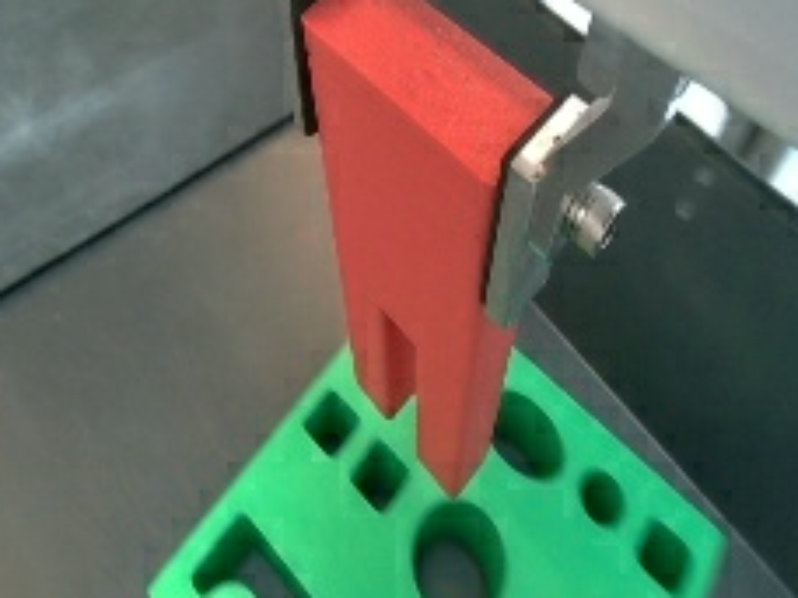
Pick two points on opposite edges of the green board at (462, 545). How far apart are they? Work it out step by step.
True size ≈ 30.3 cm
Edge pixels: (183, 545), (722, 545)
Size in pixels = 722 - 183 = 539 px
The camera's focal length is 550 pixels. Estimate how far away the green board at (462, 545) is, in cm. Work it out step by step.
Distance from the camera = focal length * true size / size in pixels = 550 * 30.3 / 539 = 30.9 cm
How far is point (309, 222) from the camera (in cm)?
47.2
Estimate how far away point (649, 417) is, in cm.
39.1
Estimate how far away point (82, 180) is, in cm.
44.5
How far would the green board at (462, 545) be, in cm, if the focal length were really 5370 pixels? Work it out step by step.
Distance from the camera = focal length * true size / size in pixels = 5370 * 30.3 / 539 = 301.9 cm
